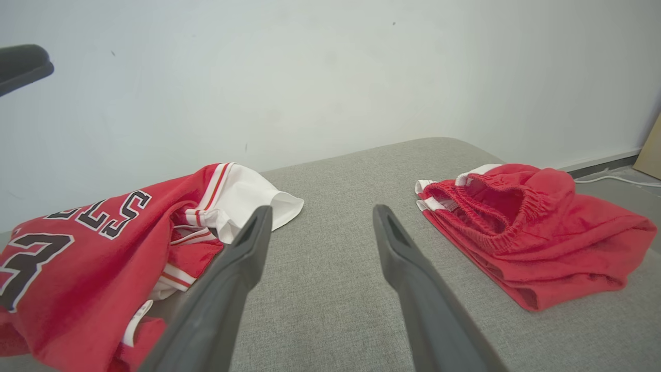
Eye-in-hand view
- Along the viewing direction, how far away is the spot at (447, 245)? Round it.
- Roughly 24 cm from the viewpoint.
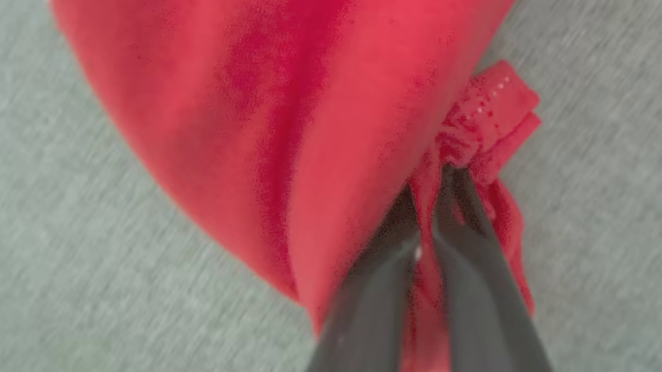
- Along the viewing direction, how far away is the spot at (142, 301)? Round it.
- Roughly 12 cm from the viewpoint.
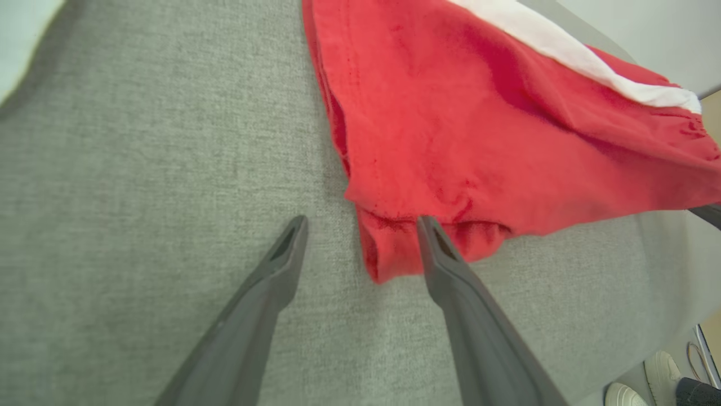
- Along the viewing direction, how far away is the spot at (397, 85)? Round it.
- Roughly 12 cm from the viewpoint.
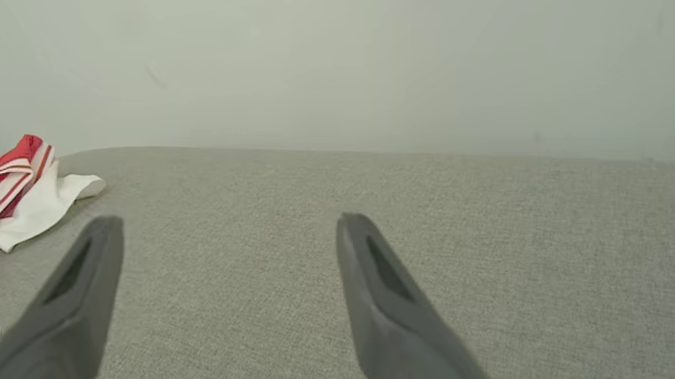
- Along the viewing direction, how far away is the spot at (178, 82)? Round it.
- Roughly 64 cm from the viewpoint.
